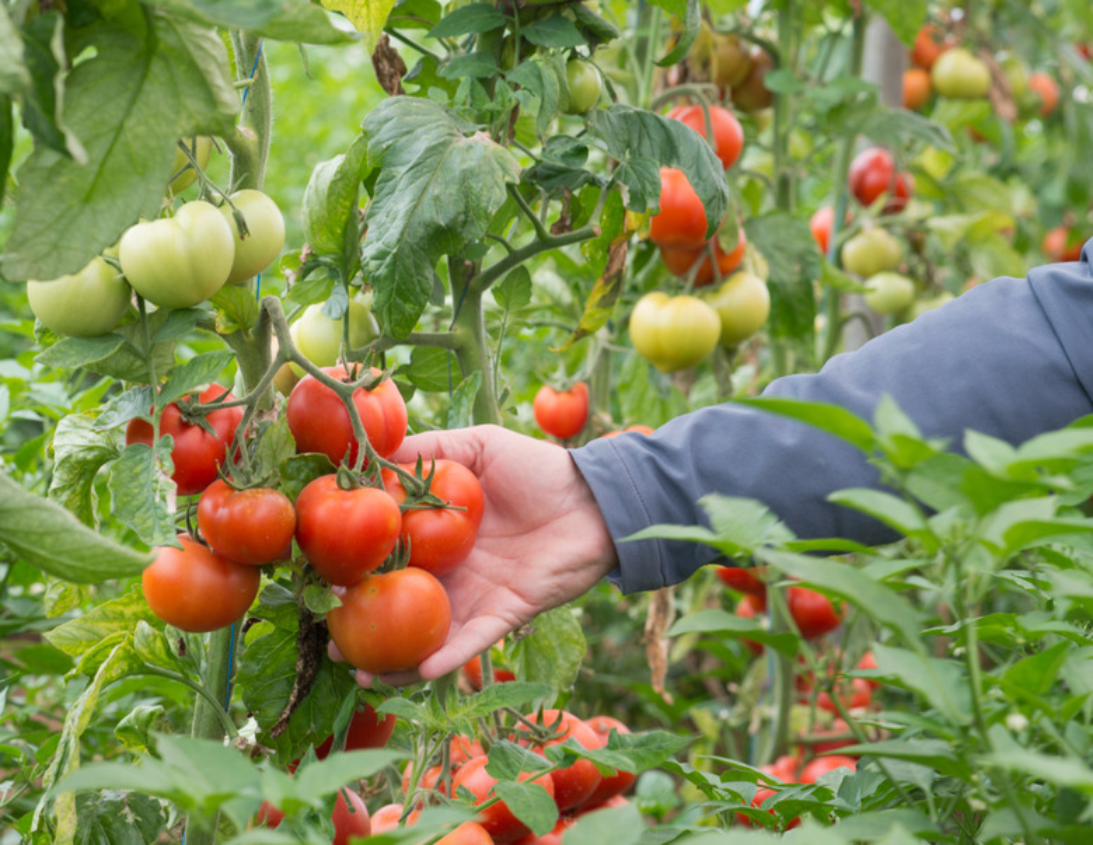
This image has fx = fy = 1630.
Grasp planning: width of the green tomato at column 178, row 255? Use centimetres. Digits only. 6.0
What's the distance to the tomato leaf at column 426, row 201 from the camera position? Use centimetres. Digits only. 94.7
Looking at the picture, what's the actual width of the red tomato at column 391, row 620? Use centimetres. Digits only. 6.7
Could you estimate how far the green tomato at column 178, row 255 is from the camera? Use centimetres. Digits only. 85.7
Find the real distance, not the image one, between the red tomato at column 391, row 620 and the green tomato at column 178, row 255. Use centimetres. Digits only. 22.9
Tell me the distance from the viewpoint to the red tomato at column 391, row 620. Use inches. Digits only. 35.5
